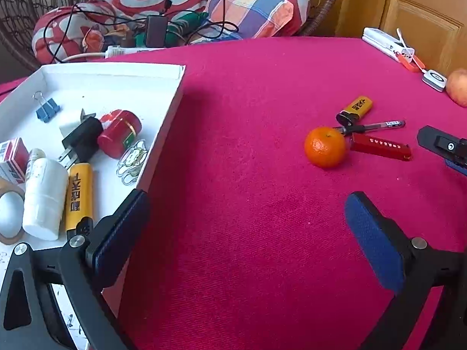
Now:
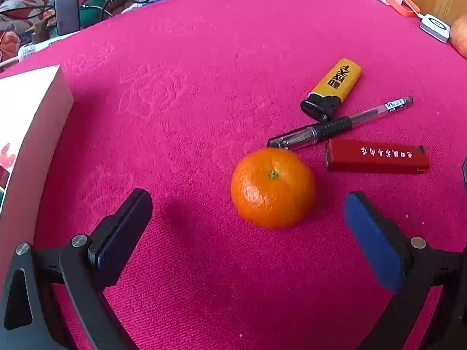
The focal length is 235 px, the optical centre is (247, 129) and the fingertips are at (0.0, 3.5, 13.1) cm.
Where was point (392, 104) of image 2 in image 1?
[390, 123]
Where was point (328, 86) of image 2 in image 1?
[352, 108]
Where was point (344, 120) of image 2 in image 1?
[361, 127]
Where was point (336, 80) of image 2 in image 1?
[356, 106]
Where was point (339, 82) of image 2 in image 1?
[358, 107]
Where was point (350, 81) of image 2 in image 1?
[365, 108]
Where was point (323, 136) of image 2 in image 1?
[349, 132]
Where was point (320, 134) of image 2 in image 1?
[346, 131]
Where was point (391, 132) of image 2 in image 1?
[388, 137]
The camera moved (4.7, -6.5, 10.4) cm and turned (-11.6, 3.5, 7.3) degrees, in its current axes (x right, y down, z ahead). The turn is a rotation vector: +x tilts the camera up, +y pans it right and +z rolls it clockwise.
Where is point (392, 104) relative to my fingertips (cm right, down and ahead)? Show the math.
Same point in image 1: (390, 123)
Lens distortion: significant, but it mostly cancels in the depth
Corrected for the turn = (390, 123) rotated by (11.6, -3.5, -7.3) degrees = (370, 58)
Parallax in y = 58 - 104 = -46 px
Pixels from centre = 58 - 129 = -71 px
Depth = (focal length · move down - pixels from centre · move ahead) / parallax = (235 · (-6.5) - (-71) · 10.4) / (-46) = (-1527.5 - (-738.4)) / (-46) = -789.1 / (-46) = 17.2 cm
Right of the camera ≈ 12.3 cm
Down from the camera ≈ -2.1 cm
From the fingertips = (right, down, depth) - fingertips = (12.3, -2.1, 17.2) - (0.0, 3.5, 13.1) = (12.3, -5.6, 4.1) cm
Between the fingers? no
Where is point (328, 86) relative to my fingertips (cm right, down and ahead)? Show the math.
Same point in image 1: (352, 108)
Lens distortion: small
Corrected for the turn = (352, 108) rotated by (11.6, -3.5, -7.3) degrees = (333, 47)
Parallax in y = 47 - 86 = -39 px
Pixels from centre = 47 - 129 = -82 px
Depth = (focal length · move down - pixels from centre · move ahead) / parallax = (235 · (-6.5) - (-82) · 10.4) / (-39) = (-1527.5 - (-852.8)) / (-39) = -674.7 / (-39) = 17.3 cm
Right of the camera ≈ 6.4 cm
Down from the camera ≈ -3.4 cm
From the fingertips = (right, down, depth) - fingertips = (6.4, -3.4, 17.3) - (0.0, 3.5, 13.1) = (6.4, -6.9, 4.2) cm
Between the fingers? no
